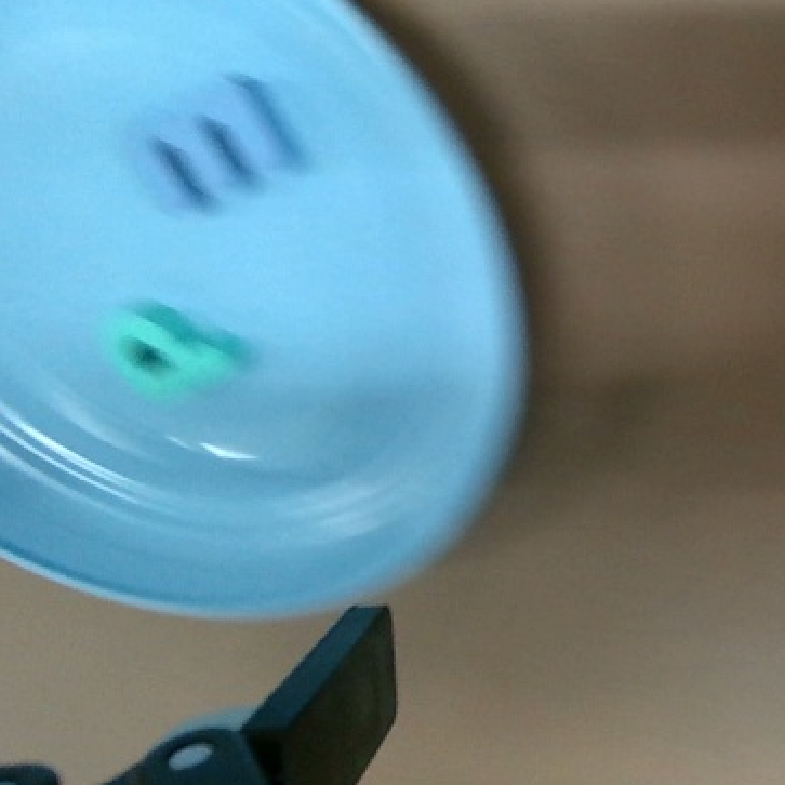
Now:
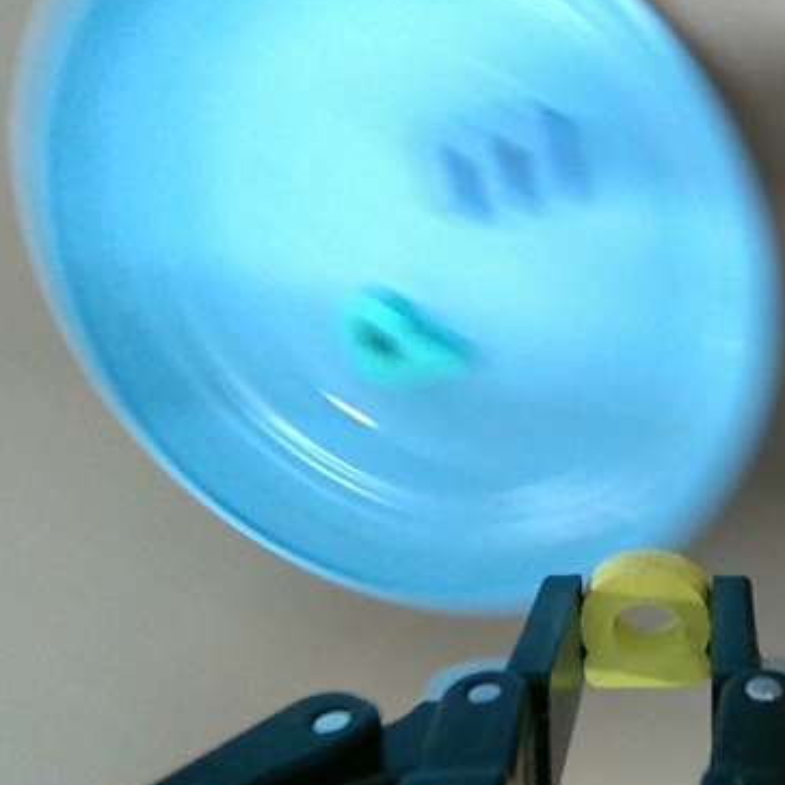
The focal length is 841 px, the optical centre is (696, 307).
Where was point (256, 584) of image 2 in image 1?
[104, 632]
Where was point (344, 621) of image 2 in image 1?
[204, 651]
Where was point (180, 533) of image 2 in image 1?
[11, 595]
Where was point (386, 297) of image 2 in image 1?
[143, 309]
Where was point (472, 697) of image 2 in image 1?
on the gripper
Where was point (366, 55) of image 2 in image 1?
[43, 55]
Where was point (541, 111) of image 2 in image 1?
[234, 81]
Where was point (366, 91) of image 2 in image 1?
[55, 95]
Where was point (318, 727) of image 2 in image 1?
on the gripper
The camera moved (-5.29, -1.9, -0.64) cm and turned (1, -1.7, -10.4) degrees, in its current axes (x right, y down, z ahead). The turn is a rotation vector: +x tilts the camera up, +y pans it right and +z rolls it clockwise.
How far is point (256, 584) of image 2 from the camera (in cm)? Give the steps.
In image 1: (104, 632)
Lens distortion: small
Corrected for the turn = (104, 632) rotated by (-1, 1.7, 10.4) degrees = (88, 533)
Shift in x = 88 − 256 = -168 px
Pixels from centre = 88 − 696 = -608 px
Depth = (focal length × move right − pixels from centre × move ahead) / shift = (841 × (-5.29) − (-608) × (-0.64)) / (-168) = (-4448.89 − 389.12) / (-168) = -4838.01 / (-168) = 28.8 cm
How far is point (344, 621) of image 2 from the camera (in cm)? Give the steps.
In image 1: (204, 651)
Lens distortion: small
Corrected for the turn = (204, 651) rotated by (-1, 1.7, 10.4) degrees = (180, 570)
Shift in x = 180 − 344 = -164 px
Pixels from centre = 180 − 696 = -516 px
Depth = (focal length × move right − pixels from centre × move ahead) / shift = (841 × (-5.29) − (-516) × (-0.64)) / (-164) = (-4448.89 − 330.24) / (-164) = -4779.13 / (-164) = 29.1 cm
